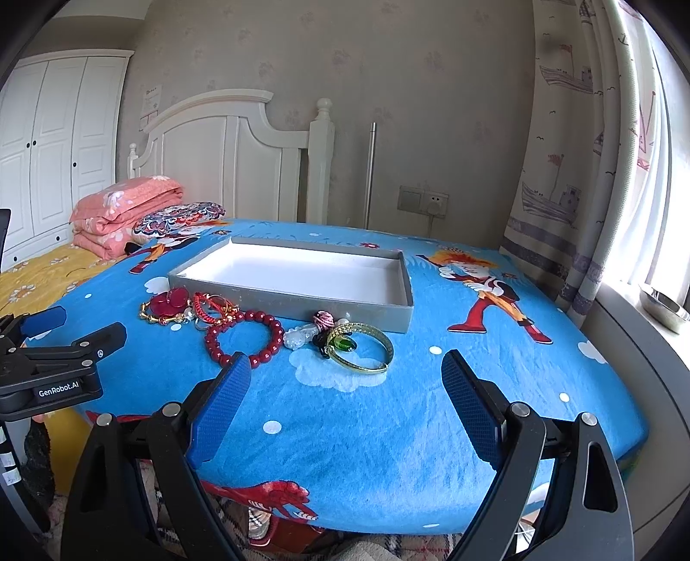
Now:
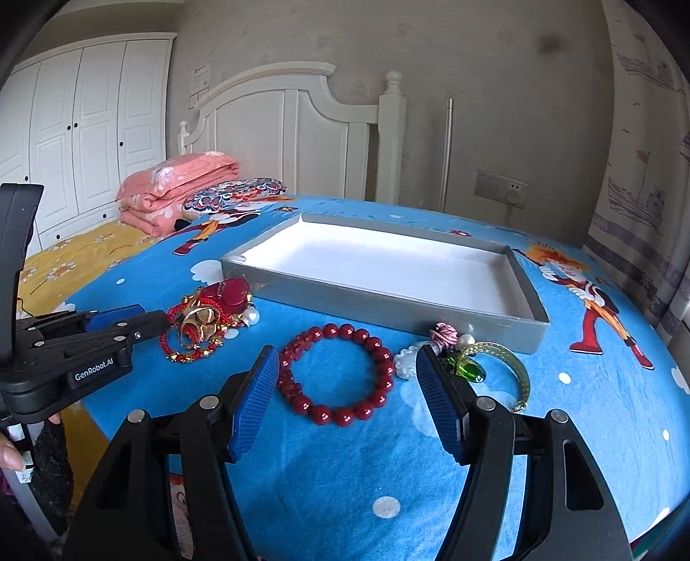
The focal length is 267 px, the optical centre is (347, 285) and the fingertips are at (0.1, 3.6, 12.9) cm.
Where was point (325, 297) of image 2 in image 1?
[245, 297]
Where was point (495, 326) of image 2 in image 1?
[370, 312]
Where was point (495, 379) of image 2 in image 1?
[366, 350]
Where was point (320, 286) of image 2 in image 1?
[241, 290]
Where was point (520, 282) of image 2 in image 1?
[404, 279]
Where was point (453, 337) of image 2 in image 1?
[329, 320]
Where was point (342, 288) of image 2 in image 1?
[257, 291]
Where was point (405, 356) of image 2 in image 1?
[291, 332]
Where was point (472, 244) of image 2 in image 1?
[376, 253]
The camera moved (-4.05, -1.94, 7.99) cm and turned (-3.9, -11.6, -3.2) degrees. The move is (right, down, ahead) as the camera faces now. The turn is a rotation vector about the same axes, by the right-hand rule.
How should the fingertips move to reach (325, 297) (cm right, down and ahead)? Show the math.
In image 1: (245, 297)
Lens distortion: too large to triangulate
Depth by eye ~ 21.0 cm
Right of the camera = (x - centre x) * depth / focal length = (325 - 347) * 21.0 / 267 = -1.7 cm
Down from the camera = (y - centre y) * depth / focal length = (297 - 285) * 21.0 / 267 = 0.9 cm
Offset = (right, down, depth) - fingertips = (-1.7, 0.9, 21.0) - (0.1, 3.6, 12.9) = (-1.8, -2.7, 8.1) cm
Would closing now pinch that exact spot? no
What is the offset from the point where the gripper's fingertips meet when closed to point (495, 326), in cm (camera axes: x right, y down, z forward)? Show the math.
In image 1: (370, 312)
Lens distortion: too large to triangulate
Depth by eye ~ 17.3 cm
Right of the camera ~ 10.9 cm
Down from the camera ~ 3.1 cm
Offset = (right, down, depth) - fingertips = (10.9, 3.1, 17.3) - (0.1, 3.6, 12.9) = (10.8, -0.5, 4.4) cm
Would closing now pinch that exact spot? no
